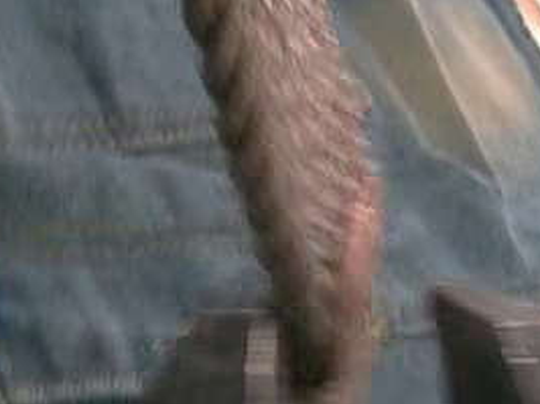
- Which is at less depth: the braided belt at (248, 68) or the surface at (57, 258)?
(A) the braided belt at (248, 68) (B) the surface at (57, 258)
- A
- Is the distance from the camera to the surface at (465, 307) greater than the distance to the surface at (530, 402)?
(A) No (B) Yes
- B
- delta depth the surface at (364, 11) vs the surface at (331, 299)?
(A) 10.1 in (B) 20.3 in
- A
